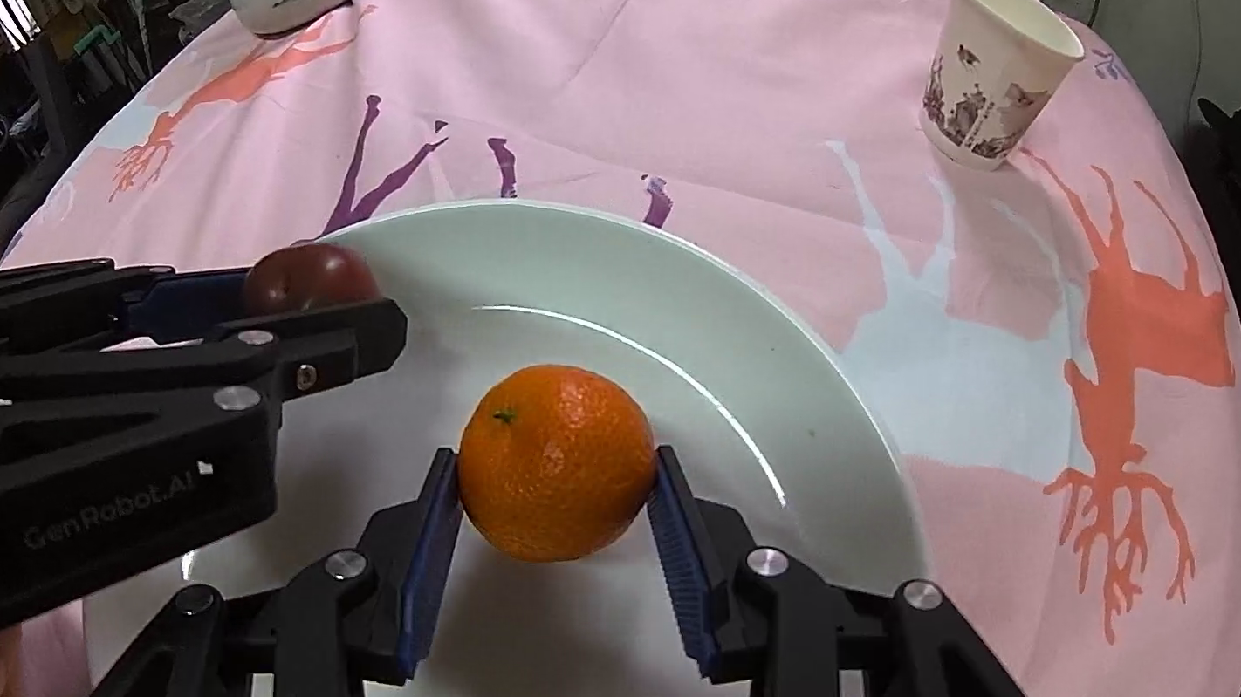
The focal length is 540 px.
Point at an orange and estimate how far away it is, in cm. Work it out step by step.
Pixel: (558, 443)
Edges: (458, 463), (654, 463)
Size in pixels = 654 - 458 = 196 px
Real size ~ 3.9 cm
Depth = focal length * real size / size in pixels = 540 * 3.9 / 196 = 10.7 cm
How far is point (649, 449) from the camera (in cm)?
10.7
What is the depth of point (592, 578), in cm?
13.3
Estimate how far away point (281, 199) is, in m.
0.24
